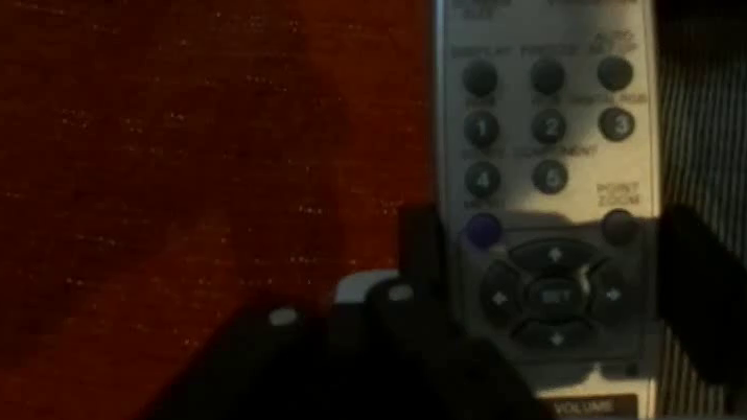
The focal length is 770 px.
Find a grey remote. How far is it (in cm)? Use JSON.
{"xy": [546, 24], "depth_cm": 15.5}
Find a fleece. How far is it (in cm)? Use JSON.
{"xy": [51, 147], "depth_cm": 36.2}
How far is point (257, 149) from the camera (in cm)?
36.9
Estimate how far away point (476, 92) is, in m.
0.15
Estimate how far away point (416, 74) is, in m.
0.39
